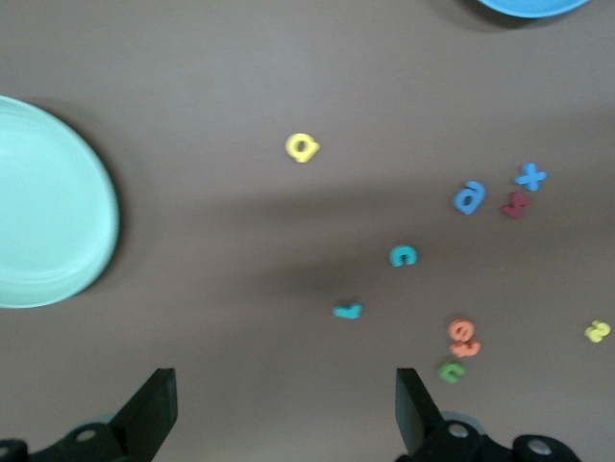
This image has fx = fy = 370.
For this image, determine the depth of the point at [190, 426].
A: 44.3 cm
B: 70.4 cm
A: 44.3 cm

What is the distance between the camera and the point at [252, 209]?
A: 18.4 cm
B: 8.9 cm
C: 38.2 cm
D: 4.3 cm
C: 38.2 cm

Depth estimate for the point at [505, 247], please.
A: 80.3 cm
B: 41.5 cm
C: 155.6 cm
B: 41.5 cm

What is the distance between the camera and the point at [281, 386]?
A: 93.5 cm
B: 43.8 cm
B: 43.8 cm

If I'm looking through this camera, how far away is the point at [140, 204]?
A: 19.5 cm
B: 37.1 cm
B: 37.1 cm

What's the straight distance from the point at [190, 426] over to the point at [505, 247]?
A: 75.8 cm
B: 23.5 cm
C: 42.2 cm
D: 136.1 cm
C: 42.2 cm

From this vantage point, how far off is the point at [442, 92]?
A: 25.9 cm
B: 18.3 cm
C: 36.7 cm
C: 36.7 cm

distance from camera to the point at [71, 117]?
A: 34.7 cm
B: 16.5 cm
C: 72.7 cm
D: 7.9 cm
A: 34.7 cm

